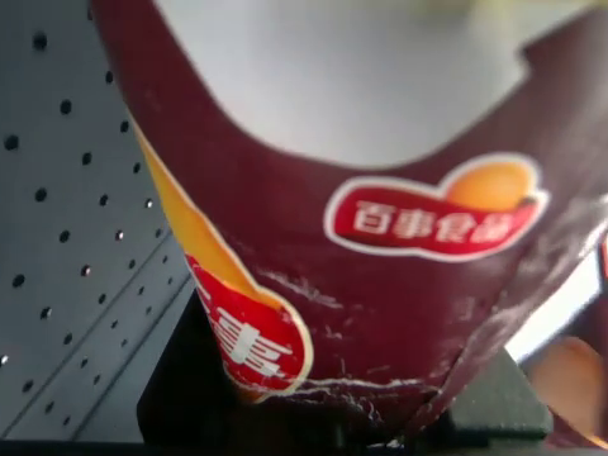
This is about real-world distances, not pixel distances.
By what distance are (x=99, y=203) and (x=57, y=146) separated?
38 millimetres

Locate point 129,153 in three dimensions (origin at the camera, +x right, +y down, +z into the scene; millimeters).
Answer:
(-84, -36, 195)

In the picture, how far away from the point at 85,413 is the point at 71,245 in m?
0.112

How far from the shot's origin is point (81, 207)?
0.582ft

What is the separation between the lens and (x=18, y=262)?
15.4cm

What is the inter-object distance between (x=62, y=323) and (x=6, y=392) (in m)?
0.035

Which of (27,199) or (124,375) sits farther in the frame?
(124,375)

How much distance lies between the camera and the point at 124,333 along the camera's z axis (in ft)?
0.788

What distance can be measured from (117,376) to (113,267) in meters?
0.080

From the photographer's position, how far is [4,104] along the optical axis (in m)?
0.130

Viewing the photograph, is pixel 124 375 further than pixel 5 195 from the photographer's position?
Yes

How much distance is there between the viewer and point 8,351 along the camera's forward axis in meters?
0.163

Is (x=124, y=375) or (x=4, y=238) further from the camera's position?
(x=124, y=375)

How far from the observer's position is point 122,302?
0.751 ft

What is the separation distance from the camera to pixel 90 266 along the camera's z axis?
7.64 inches

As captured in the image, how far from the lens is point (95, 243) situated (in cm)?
19.2

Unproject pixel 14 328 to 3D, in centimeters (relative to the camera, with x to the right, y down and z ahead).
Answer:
(-11.9, 4.1, 16.3)
